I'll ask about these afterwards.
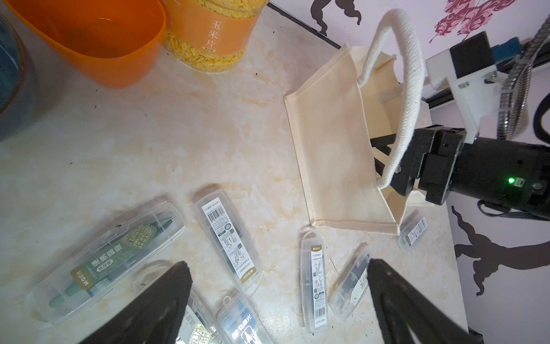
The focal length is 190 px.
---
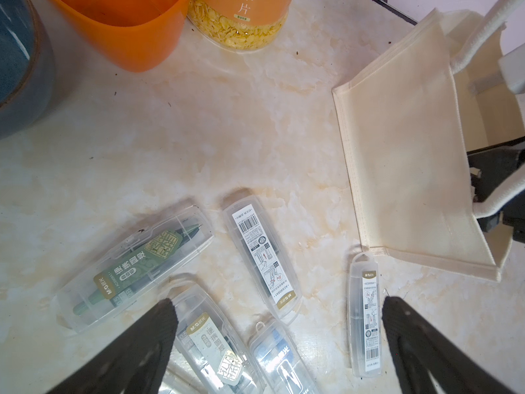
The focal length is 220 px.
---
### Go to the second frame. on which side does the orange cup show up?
left

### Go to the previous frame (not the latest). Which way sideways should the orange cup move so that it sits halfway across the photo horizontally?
right

